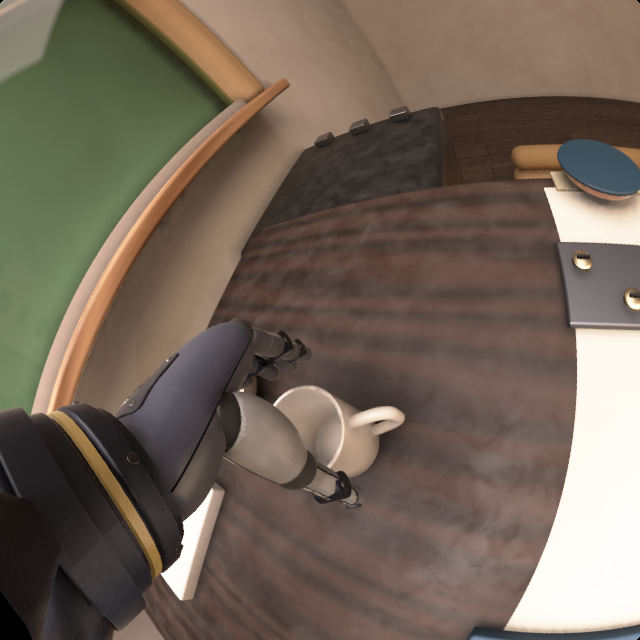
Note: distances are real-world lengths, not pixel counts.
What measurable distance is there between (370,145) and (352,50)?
1645 mm

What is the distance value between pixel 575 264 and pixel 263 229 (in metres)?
0.616

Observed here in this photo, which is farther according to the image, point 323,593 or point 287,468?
point 323,593

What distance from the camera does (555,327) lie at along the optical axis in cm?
19.8

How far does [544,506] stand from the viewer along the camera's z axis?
0.133 metres

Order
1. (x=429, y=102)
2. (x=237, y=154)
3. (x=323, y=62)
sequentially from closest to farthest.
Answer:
1. (x=237, y=154)
2. (x=323, y=62)
3. (x=429, y=102)

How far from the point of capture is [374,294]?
0.347 meters

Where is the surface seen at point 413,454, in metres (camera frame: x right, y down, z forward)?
(0.090, 0.129, 0.228)

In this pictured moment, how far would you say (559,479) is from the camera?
0.450ft

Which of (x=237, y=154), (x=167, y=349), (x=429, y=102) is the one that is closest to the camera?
(x=167, y=349)

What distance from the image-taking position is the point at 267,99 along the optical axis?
0.586 metres

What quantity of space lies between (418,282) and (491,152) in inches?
71.13

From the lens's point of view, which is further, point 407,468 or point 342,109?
point 342,109

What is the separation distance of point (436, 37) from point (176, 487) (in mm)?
2930

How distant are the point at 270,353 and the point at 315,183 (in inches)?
27.10

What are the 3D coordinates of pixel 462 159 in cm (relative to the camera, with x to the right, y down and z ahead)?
(96.9, -109.1, 144.5)

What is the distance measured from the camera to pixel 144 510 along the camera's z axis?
0.139ft

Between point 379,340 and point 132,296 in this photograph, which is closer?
point 379,340

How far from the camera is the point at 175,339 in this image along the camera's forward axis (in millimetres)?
617

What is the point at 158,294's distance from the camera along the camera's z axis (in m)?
0.577

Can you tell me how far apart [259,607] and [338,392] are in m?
0.318

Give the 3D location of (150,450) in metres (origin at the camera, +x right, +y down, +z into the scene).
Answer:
(-0.047, 0.036, 0.058)

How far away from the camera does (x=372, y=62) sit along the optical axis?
157.2cm
